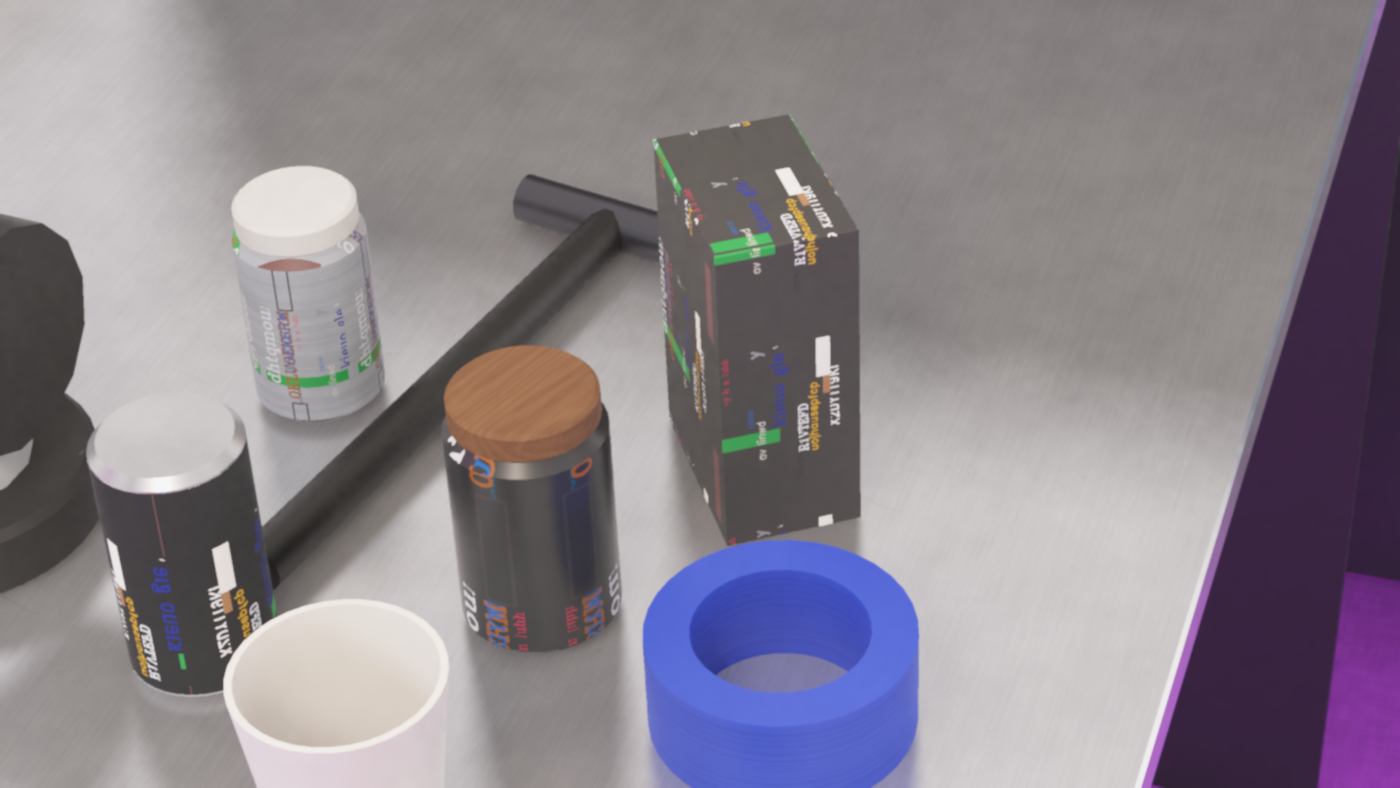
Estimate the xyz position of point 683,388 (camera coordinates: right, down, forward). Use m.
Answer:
(-0.008, -0.003, 1.341)

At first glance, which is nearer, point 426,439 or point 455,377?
point 455,377

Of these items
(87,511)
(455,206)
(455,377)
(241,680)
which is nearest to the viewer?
(241,680)

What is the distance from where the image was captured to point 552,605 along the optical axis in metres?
1.240

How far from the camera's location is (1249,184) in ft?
5.034

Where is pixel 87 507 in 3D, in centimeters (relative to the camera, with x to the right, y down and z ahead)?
(-28.2, 5.2, 132.8)

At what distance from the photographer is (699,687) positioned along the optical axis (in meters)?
1.172

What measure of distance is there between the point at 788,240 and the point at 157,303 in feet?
1.349

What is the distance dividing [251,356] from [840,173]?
35.0cm

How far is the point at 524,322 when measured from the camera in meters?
1.427

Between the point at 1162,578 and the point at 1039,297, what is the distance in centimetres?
22.0

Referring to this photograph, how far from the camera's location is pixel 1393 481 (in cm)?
245.7

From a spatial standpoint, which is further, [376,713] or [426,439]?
[426,439]

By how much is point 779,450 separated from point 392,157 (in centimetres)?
39.4

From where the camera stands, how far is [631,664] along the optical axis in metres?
1.255

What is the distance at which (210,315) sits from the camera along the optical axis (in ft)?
4.842

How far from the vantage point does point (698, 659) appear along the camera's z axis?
1227 millimetres
